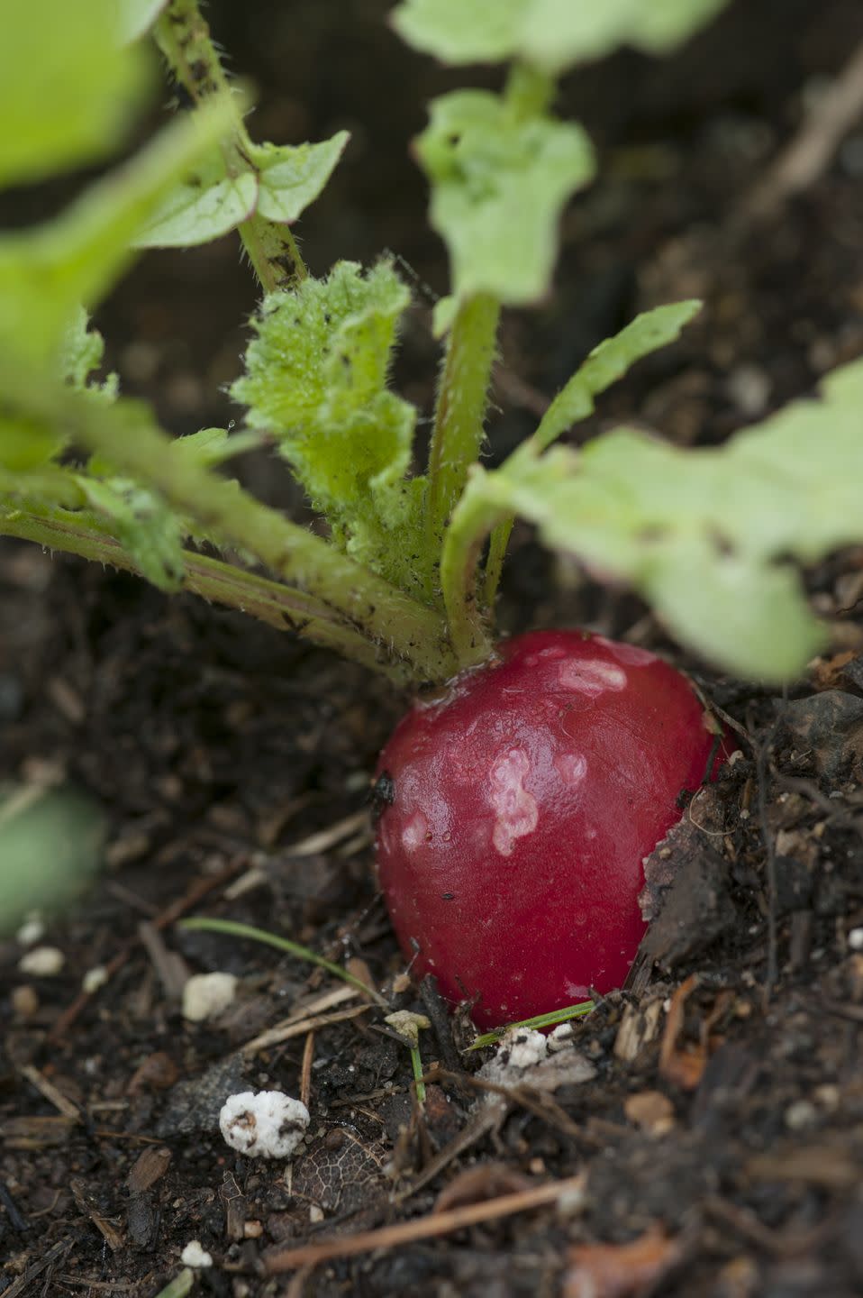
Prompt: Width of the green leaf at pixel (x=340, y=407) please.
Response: Approximately 0.011 m

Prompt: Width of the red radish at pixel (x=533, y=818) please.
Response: Approximately 0.030 m

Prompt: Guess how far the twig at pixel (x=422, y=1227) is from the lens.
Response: Approximately 0.121 m

